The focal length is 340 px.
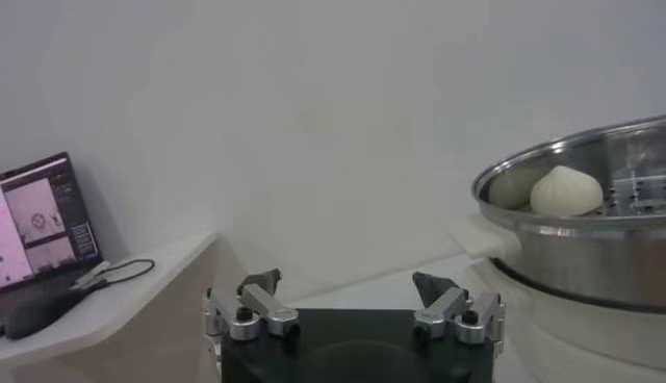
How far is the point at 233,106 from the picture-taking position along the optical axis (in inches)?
26.72

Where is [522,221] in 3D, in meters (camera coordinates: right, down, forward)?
(0.163, 0.024, 0.295)

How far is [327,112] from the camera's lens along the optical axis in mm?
670

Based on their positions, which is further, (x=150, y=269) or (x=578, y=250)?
(x=150, y=269)

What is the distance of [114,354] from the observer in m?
0.837

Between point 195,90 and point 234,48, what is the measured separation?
0.374 feet

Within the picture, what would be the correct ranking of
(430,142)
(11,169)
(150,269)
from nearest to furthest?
1. (150,269)
2. (430,142)
3. (11,169)

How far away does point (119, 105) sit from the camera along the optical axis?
0.691 m

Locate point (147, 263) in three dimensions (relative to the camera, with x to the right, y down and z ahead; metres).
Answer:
(-0.348, 0.132, 0.631)

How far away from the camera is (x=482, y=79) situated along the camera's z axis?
635 mm

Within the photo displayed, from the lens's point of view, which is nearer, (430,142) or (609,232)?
(609,232)

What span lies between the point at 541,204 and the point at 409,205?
0.290 meters

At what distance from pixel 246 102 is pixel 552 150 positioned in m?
0.531

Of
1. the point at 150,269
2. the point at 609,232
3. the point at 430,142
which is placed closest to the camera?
the point at 609,232

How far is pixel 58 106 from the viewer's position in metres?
0.699

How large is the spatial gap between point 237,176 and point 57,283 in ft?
1.364

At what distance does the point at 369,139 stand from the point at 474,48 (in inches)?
9.88

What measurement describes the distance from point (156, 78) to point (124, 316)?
1.513ft

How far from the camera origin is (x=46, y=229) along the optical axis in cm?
72.2

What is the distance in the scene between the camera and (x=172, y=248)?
2.275 ft

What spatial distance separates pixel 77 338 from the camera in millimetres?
405

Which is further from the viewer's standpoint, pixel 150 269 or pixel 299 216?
pixel 299 216

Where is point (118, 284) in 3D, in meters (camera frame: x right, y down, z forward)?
(-0.362, 0.153, 0.566)
